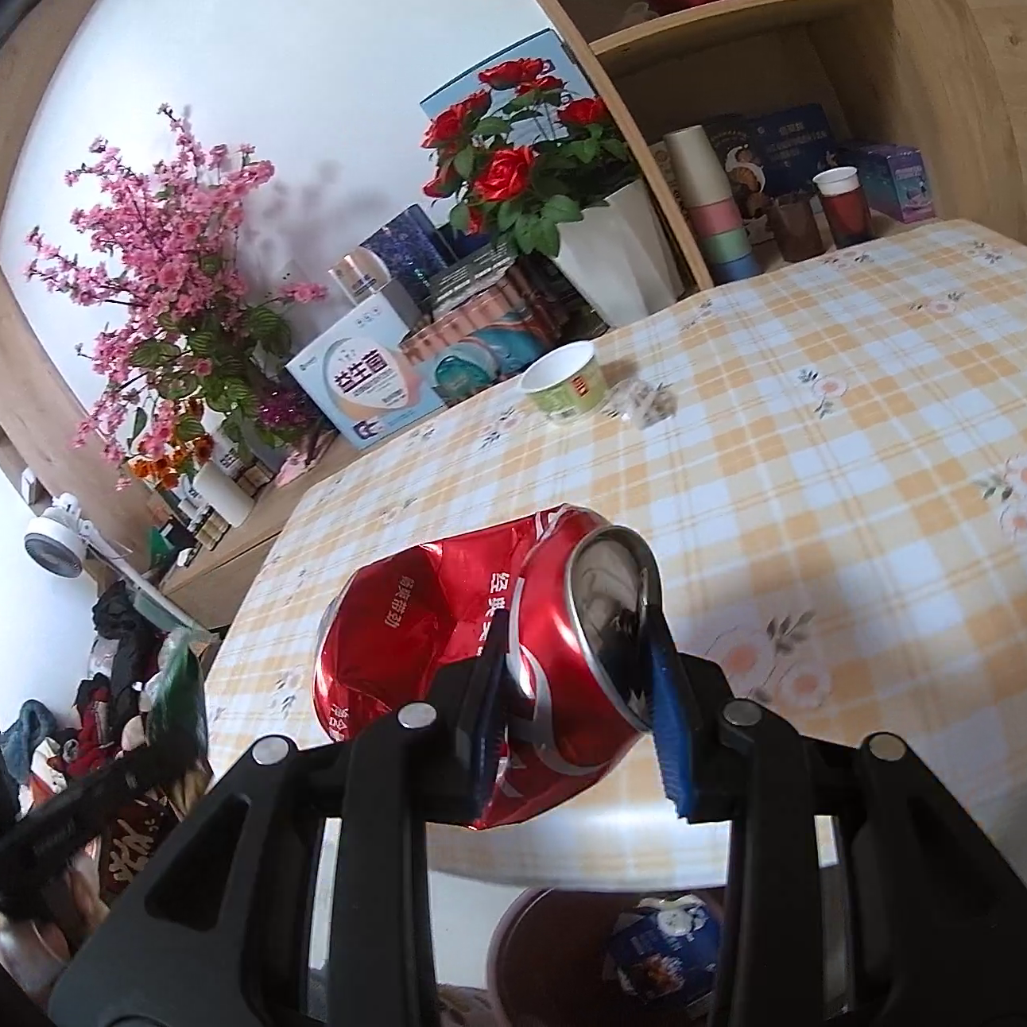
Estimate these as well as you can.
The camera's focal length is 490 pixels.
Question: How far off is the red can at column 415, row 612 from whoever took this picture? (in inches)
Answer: around 5.6 inches

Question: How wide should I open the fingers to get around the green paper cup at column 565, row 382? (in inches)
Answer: around 3.0 inches

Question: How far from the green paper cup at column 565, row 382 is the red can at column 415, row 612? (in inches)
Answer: around 13.5 inches

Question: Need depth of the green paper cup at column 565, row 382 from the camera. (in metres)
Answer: around 0.450 metres

